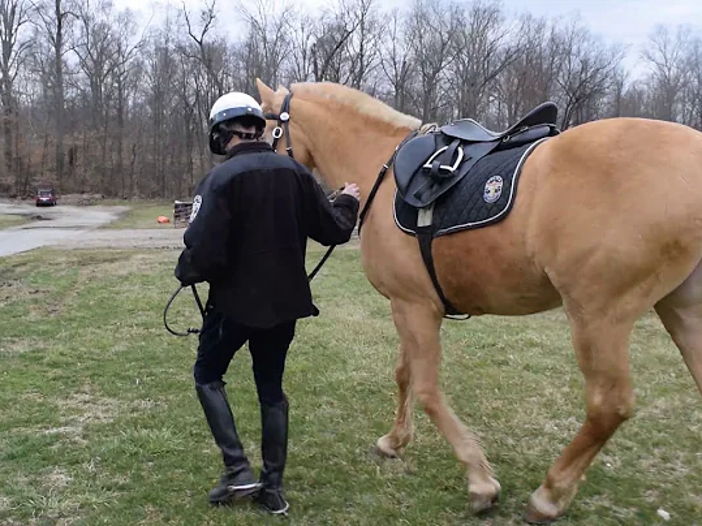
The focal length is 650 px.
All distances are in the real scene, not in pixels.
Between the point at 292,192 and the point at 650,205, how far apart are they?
1.58 metres

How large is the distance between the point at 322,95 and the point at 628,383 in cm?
240

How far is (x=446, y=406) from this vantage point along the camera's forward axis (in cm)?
336

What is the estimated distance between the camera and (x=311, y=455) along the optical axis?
3964 mm

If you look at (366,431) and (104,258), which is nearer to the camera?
(366,431)

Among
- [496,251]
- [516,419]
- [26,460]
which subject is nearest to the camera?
[496,251]

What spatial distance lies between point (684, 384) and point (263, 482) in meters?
3.74

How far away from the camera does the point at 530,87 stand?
43.9 meters

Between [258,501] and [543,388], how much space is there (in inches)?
109

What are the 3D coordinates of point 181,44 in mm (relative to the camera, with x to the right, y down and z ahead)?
(-13374, -17227, 50828)

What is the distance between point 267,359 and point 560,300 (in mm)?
1481

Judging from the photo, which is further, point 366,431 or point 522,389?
point 522,389

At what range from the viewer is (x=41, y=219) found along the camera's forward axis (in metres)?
30.0

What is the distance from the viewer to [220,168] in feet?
9.89

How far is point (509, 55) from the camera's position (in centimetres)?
4640

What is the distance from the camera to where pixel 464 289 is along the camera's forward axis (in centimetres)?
325

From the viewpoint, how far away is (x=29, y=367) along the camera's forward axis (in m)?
5.73

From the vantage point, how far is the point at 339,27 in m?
43.6

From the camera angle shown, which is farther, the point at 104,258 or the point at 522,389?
the point at 104,258

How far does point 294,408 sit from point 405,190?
84.5 inches

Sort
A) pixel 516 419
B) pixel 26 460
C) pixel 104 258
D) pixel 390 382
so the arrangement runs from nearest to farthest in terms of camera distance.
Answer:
pixel 26 460
pixel 516 419
pixel 390 382
pixel 104 258

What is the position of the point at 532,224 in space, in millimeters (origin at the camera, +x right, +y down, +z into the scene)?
(816, -173, 2942)

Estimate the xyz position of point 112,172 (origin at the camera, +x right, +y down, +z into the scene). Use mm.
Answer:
(-21044, -7991, 56682)
